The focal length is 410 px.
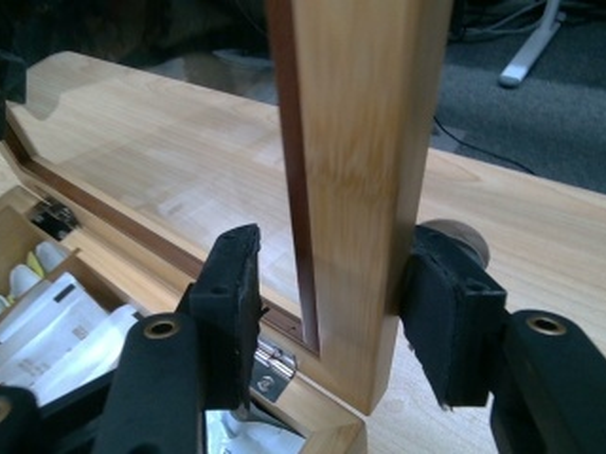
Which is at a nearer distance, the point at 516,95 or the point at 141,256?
the point at 141,256

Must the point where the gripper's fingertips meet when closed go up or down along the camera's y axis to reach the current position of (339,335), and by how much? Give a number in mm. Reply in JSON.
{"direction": "down", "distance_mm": 18}

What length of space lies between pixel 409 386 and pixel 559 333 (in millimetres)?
151

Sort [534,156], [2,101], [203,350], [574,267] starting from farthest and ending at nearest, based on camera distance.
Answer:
[534,156]
[574,267]
[2,101]
[203,350]

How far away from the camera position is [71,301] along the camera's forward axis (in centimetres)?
18.6

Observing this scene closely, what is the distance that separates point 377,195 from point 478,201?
23.1cm

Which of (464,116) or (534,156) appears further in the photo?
(464,116)

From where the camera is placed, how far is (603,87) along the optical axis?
1.361 metres

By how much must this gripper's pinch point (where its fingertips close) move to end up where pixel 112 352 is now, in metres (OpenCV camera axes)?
(-0.094, 0.052, 0.075)

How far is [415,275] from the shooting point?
8.7cm

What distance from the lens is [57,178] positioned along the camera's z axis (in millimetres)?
210

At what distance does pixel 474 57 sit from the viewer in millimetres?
1580

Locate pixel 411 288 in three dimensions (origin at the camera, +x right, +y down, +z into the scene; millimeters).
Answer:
(24, 13, 90)

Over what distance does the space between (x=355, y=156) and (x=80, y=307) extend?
17.2cm

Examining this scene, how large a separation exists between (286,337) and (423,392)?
0.104 m

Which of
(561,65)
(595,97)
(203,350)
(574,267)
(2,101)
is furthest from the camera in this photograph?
(561,65)

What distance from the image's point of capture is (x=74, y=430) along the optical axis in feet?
0.198

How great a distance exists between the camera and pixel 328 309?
9.2 cm

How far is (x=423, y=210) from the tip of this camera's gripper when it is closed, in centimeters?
18.0

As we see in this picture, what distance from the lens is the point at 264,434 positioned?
143 mm

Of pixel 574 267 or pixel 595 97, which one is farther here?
pixel 595 97

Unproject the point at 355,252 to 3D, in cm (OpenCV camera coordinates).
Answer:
(1.0, 0.5, 7.8)

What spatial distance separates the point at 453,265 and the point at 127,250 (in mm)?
149

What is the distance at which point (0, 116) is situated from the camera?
17.2 cm

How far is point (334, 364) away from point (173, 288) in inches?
3.56

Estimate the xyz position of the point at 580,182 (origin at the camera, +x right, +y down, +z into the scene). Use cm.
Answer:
(75.1, -12.1, 112.6)

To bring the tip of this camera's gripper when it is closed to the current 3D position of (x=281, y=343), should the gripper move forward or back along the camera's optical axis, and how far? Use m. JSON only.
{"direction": "forward", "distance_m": 0.023}
